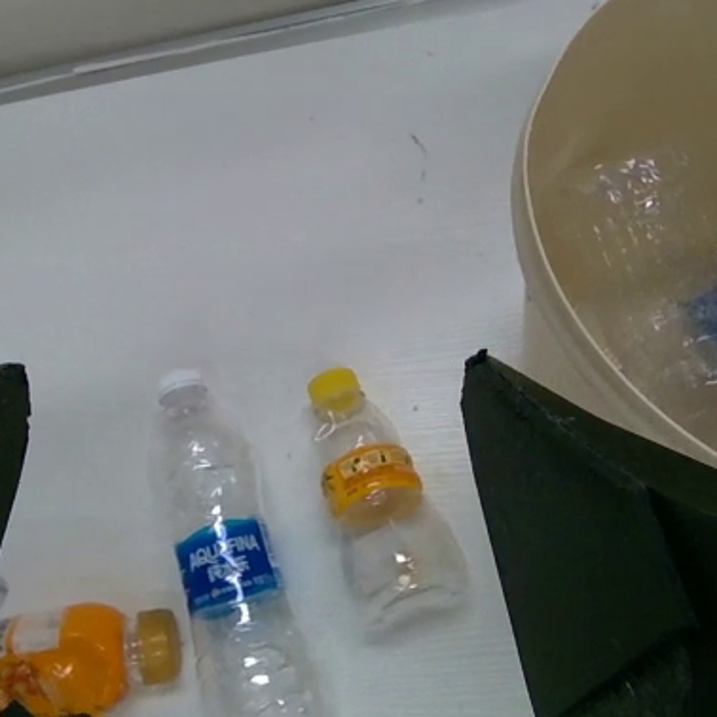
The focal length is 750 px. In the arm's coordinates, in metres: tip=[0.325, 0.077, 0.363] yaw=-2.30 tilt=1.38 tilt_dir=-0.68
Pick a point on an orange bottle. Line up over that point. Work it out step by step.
Orange bottle: at (71, 661)
Spot straight below the gripper: (409, 577)
Offset right in the image: about -0.188 m
Offset up in the image: about -0.042 m
Image right, in the arm's axes = (cos(yaw), sin(yaw)) = (cos(-2.30), sin(-2.30)) = (-0.666, -0.746)
Image up, in the arm's axes = (-sin(yaw), cos(yaw)) = (0.746, -0.666)
Move = offset right * image right + offset up * image up = -0.188 * (-0.666, -0.746) + (-0.042) * (0.746, -0.666) = (0.094, 0.168) m
Goal = tip + move = (0.325, 0.077) + (0.094, 0.168) = (0.419, 0.245) m
Length of the move = sqrt(0.094^2 + 0.168^2) = 0.193 m
Lined up before the move (within 0.02 m)? 0.193 >= 0.02, so no
